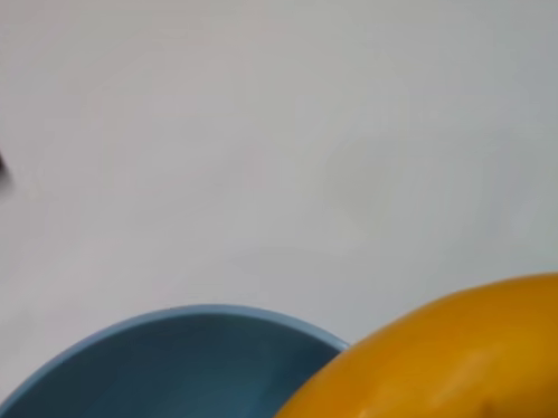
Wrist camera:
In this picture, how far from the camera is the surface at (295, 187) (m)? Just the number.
0.35
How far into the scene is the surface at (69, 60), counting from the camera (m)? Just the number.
0.46
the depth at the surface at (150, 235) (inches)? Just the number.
14
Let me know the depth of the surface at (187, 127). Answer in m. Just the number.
0.39
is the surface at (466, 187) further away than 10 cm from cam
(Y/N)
Y
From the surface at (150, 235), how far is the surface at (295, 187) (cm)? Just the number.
8
